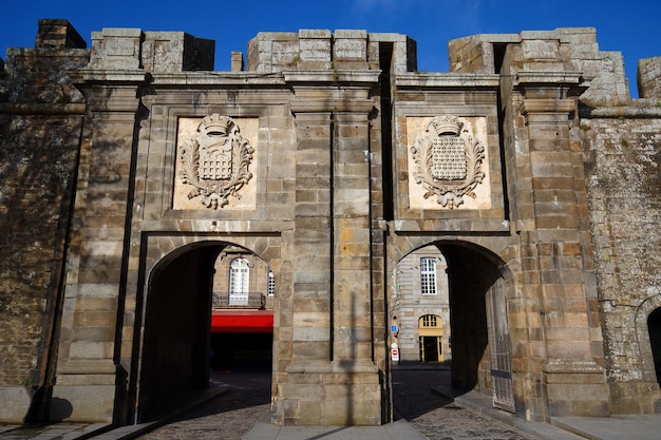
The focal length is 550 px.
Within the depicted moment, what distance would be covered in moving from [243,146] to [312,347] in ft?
11.1

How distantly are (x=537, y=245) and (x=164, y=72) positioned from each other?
655 centimetres

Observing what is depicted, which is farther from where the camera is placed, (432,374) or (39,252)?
(432,374)

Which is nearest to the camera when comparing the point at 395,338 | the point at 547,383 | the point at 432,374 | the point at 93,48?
the point at 547,383

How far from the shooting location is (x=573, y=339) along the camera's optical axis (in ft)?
26.3

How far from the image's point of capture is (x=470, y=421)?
8.52 m

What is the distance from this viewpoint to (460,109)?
9.14 metres

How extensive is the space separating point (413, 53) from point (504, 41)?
60.1 inches

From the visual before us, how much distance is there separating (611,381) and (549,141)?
386 centimetres

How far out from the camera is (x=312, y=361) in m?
7.81

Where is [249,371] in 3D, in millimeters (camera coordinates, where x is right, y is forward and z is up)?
(-2986, 20203, -5620)

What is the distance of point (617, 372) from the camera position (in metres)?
8.55

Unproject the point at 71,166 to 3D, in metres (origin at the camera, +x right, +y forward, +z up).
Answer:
(-4.38, 9.23, 0.91)

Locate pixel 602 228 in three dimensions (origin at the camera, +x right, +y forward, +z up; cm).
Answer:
(453, 910, -14)

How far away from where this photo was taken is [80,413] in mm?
7613

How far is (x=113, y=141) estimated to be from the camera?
8695 millimetres

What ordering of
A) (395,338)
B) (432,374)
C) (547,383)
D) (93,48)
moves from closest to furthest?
(547,383) → (93,48) → (432,374) → (395,338)

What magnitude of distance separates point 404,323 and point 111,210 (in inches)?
727

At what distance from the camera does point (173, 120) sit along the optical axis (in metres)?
8.91

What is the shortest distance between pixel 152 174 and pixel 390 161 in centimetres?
402

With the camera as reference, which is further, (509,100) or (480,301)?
(480,301)

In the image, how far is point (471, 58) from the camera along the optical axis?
9.52 meters

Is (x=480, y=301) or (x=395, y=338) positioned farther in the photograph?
(x=395, y=338)
